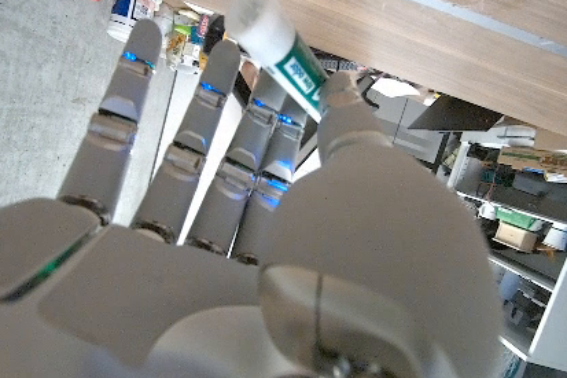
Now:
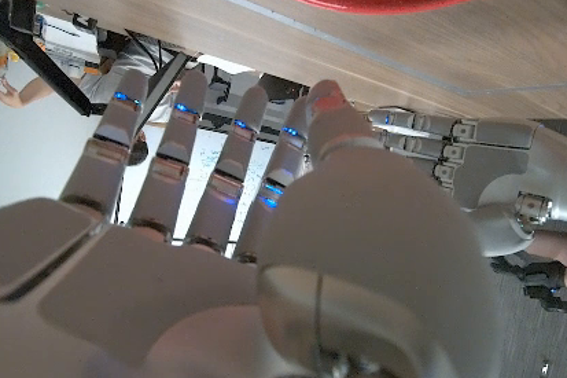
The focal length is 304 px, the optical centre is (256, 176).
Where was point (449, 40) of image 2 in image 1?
out of view
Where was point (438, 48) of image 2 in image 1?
out of view
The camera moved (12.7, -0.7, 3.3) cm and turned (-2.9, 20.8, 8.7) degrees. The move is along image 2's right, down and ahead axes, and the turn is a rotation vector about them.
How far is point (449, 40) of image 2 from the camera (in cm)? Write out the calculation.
Same point in image 1: out of view, so can't triangulate
Estimated depth ≈ 35.8 cm
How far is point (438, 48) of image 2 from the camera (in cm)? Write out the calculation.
Same point in image 1: out of view, so can't triangulate
Estimated depth ≈ 38.7 cm
